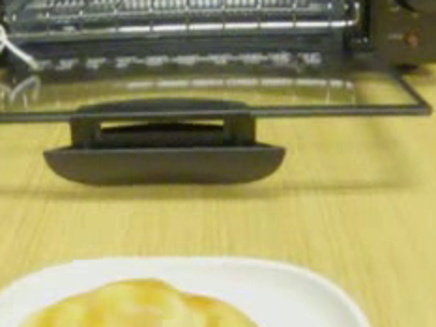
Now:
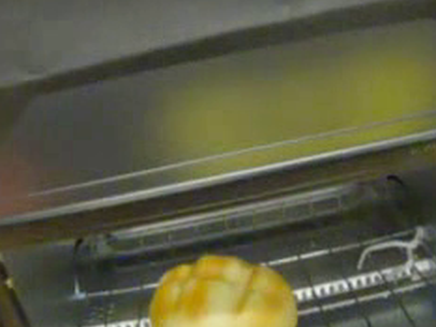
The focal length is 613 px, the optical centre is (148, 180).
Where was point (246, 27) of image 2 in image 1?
out of view
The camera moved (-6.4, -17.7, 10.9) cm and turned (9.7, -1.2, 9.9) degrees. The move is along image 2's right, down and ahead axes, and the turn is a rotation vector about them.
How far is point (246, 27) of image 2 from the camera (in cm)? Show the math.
In image 1: out of view, so can't triangulate
Depth ~ 61.5 cm
